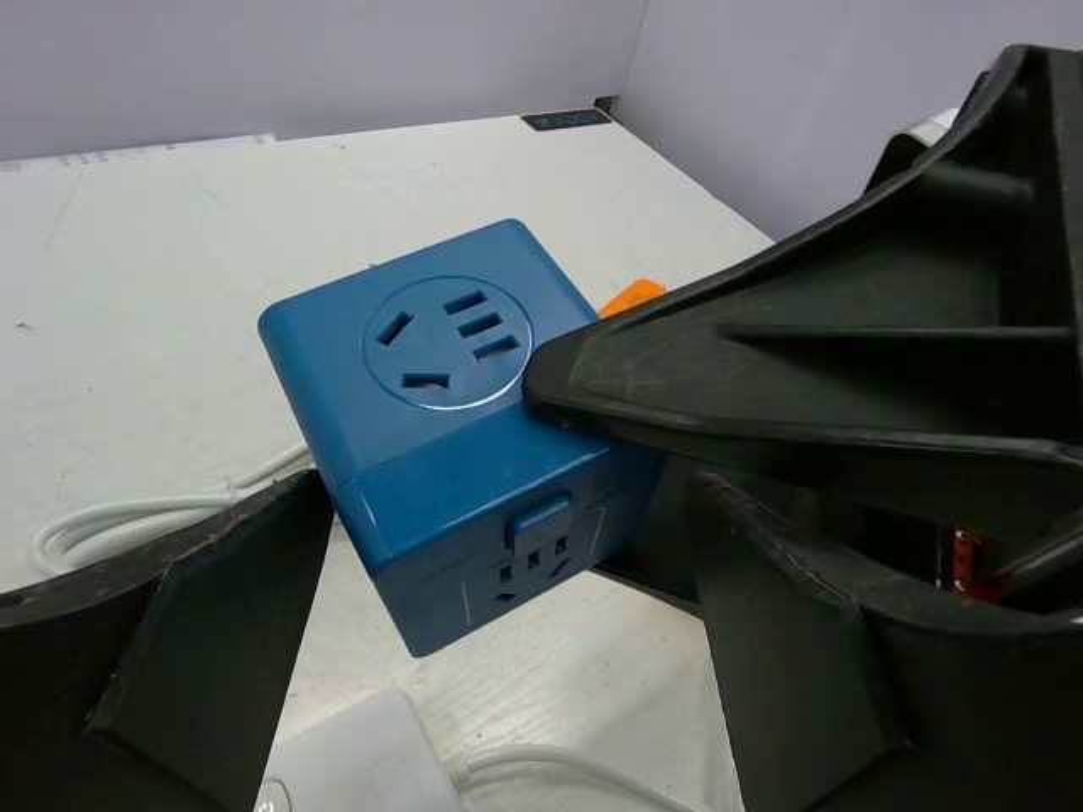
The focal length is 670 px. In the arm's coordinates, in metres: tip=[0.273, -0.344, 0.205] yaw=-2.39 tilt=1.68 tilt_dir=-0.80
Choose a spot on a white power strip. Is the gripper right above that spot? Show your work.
White power strip: pixel (366, 760)
Spot straight below the gripper: (504, 487)
Error right in the image ≈ -0.020 m
Error up in the image ≈ -0.011 m
Image right, in the arm's axes = (cos(yaw), sin(yaw)) = (cos(-2.39), sin(-2.39)) = (-0.731, -0.683)
Image up, in the arm's axes = (-sin(yaw), cos(yaw)) = (0.683, -0.731)
Move = error right × image right + error up × image up = -0.020 × (-0.731, -0.683) + (-0.011) × (0.683, -0.731) = (0.007, 0.022) m
New position = tip + move = (0.273, -0.344) + (0.007, 0.022) = (0.280, -0.322) m
Distance to move = √(0.007² + 0.022²) = 0.023 m
Lined up (within 0.02 m)? 0.023 ≥ 0.02, so no
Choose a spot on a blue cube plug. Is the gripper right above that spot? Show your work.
Blue cube plug: pixel (471, 506)
Spot straight below the gripper: (504, 487)
Error right in the image ≈ -0.011 m
Error up in the image ≈ -0.032 m
Image right, in the arm's axes = (cos(yaw), sin(yaw)) = (cos(-2.39), sin(-2.39)) = (-0.731, -0.683)
Image up, in the arm's axes = (-sin(yaw), cos(yaw)) = (0.683, -0.731)
Move = error right × image right + error up × image up = -0.011 × (-0.731, -0.683) + (-0.032) × (0.683, -0.731) = (-0.014, 0.031) m
New position = tip + move = (0.273, -0.344) + (-0.014, 0.031) = (0.259, -0.313) m
Distance to move = √((-0.014)² + 0.031²) = 0.034 m
Lined up (within 0.02 m)? 0.034 ≥ 0.02, so no
